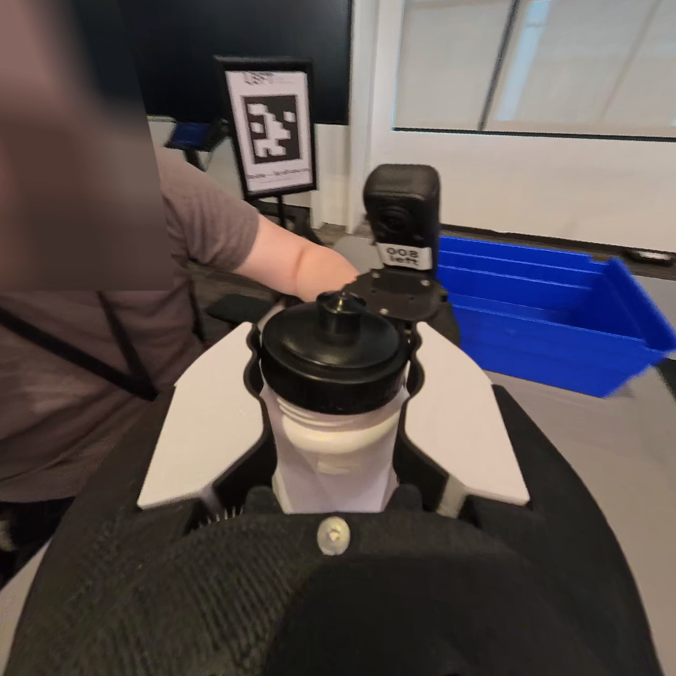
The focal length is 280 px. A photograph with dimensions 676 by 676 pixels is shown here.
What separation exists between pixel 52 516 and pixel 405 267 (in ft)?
1.846

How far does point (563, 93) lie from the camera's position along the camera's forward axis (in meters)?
1.980

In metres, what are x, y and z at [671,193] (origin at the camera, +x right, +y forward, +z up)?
(2.410, 2.051, 1.045)

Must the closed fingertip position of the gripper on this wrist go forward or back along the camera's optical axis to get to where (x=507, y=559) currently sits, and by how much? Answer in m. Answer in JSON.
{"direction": "back", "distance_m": 0.098}

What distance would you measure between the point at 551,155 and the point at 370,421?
9.702 ft

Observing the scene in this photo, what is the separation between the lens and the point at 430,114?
2.284 m

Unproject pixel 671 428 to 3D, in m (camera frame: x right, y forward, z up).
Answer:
(0.384, 0.327, -0.104)

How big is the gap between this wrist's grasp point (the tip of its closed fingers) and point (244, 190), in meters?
0.856

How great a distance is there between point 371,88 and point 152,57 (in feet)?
5.312

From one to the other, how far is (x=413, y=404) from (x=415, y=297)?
0.467 feet

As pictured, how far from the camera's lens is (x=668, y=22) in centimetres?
167.0

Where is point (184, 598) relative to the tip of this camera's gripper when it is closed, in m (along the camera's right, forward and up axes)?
(-0.022, -0.102, -0.046)

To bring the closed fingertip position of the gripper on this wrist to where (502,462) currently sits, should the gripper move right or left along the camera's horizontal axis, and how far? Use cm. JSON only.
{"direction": "right", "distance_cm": 4.0}

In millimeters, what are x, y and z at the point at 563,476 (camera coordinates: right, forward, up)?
(51, 64, -31)

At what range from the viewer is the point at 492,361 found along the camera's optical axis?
0.379 meters

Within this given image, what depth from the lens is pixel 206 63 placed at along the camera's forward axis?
1.246 metres

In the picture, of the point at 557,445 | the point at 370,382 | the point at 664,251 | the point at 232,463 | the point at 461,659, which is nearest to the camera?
the point at 461,659

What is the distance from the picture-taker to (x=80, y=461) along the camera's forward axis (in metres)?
0.365

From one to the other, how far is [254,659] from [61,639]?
3.0 centimetres

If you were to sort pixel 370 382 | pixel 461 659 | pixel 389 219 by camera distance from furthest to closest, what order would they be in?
1. pixel 389 219
2. pixel 370 382
3. pixel 461 659

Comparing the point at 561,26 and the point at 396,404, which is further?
the point at 561,26

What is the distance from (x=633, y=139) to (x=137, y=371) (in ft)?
10.340

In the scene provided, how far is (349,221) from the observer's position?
2582 millimetres

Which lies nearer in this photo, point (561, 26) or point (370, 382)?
point (370, 382)

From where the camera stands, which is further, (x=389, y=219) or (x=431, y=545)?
(x=389, y=219)

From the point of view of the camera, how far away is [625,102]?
1913mm

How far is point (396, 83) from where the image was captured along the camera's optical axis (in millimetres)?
2244
